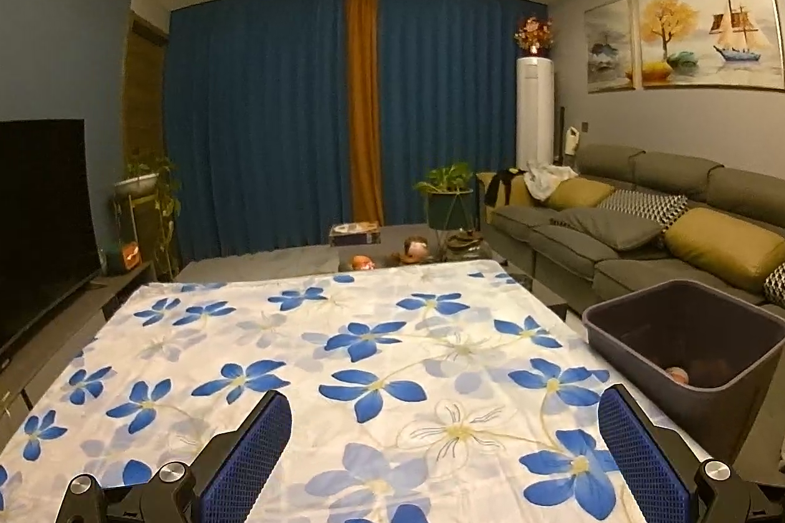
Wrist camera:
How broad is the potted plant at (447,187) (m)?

0.188

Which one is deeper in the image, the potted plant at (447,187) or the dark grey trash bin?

potted plant

